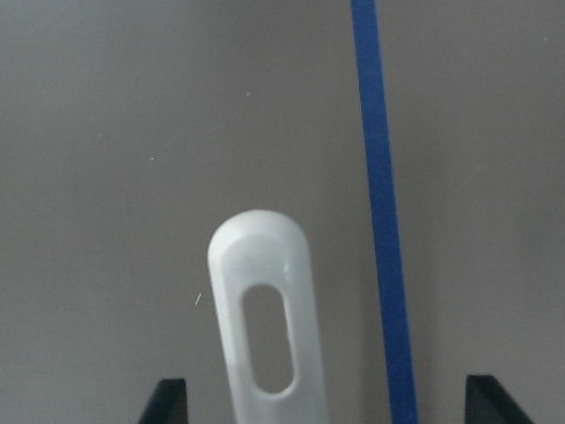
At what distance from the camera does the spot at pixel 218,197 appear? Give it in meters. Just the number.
0.221
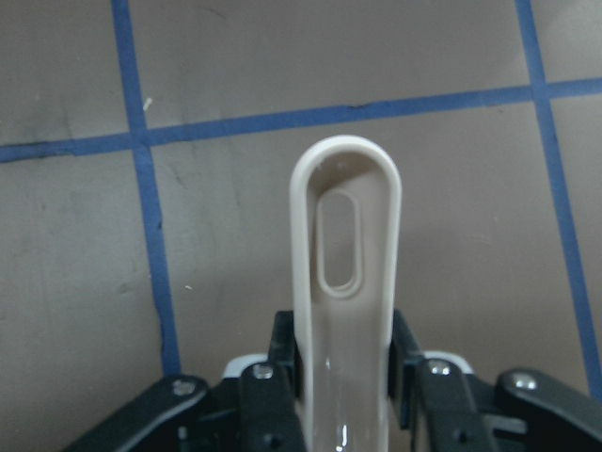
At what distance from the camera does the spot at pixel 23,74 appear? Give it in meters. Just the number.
0.249
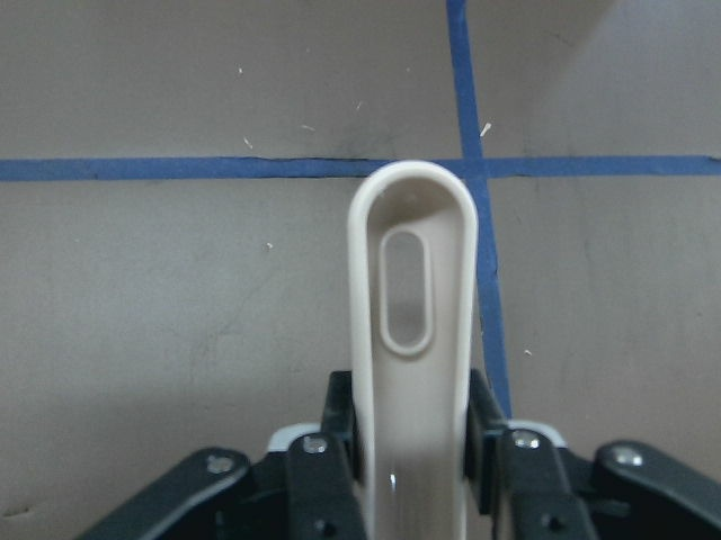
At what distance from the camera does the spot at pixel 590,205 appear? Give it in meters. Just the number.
0.249
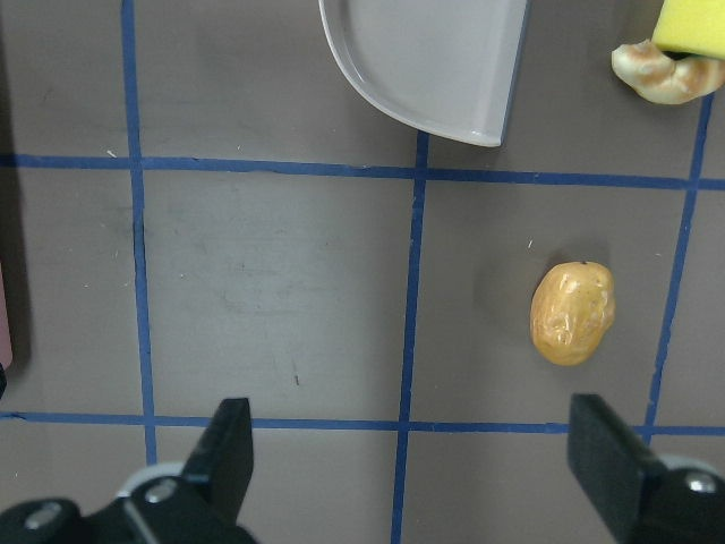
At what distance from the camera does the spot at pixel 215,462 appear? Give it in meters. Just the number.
0.110
